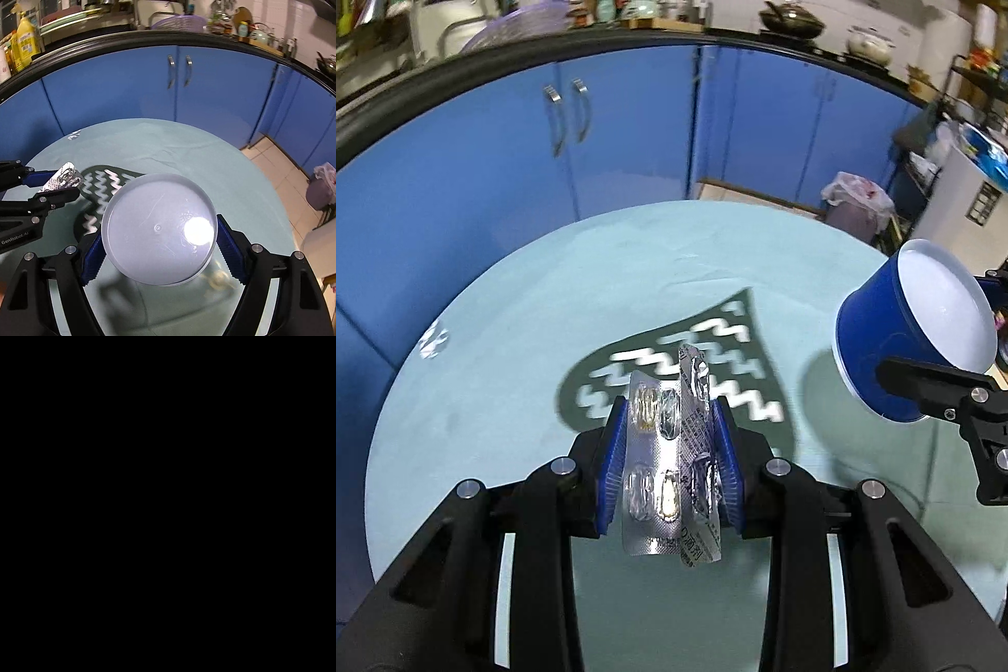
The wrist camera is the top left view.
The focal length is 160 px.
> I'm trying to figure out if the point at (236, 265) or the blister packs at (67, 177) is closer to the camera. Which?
point at (236, 265)
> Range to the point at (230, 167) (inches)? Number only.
9.9
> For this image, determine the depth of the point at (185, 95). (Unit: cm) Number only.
52.0
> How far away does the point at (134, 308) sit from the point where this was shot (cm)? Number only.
11.6
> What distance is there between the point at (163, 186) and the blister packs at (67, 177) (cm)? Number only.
11.3
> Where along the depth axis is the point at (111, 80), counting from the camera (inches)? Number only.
13.9
